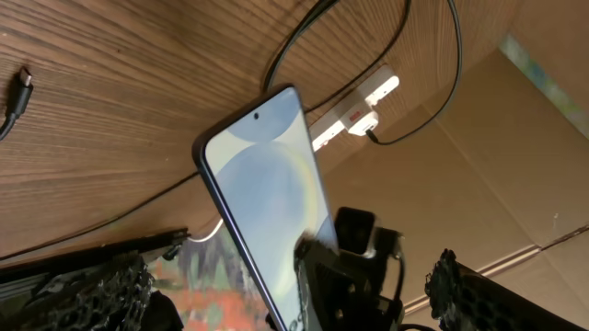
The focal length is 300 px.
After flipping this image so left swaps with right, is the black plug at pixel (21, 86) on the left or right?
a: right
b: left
a
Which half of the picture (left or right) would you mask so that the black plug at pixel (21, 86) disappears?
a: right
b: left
b
